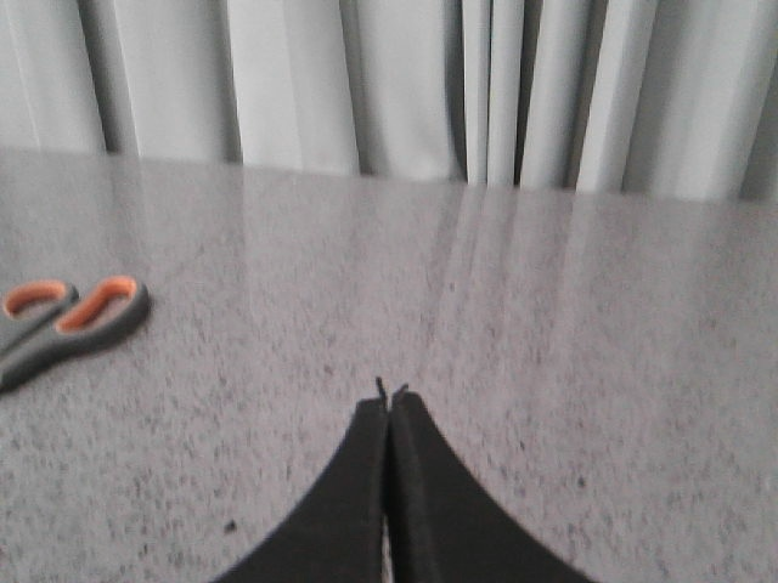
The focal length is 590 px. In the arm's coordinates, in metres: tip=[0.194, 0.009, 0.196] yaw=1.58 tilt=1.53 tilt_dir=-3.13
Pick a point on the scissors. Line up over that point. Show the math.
Scissors: at (46, 327)
Where the gripper would land: below the picture
Offset right in the picture ~ -0.173 m
Offset up in the picture ~ 0.175 m
Picture right, in the arm's axes = (cos(yaw), sin(yaw)) = (cos(1.58), sin(1.58)) = (-0.009, 1.000)
Picture up, in the arm's axes = (-sin(yaw), cos(yaw)) = (-1.000, -0.009)
Move = offset right * picture right + offset up * picture up = -0.173 * (-0.009, 1.000) + 0.175 * (-1.000, -0.009) = (-0.173, -0.175) m
New position = tip + move = (0.194, 0.009) + (-0.173, -0.175) = (0.021, -0.166) m
Distance to move = sqrt((-0.173)**2 + (-0.175)**2) = 0.246 m
Already lined up (within 0.02 m)? 0.246 >= 0.02, so no
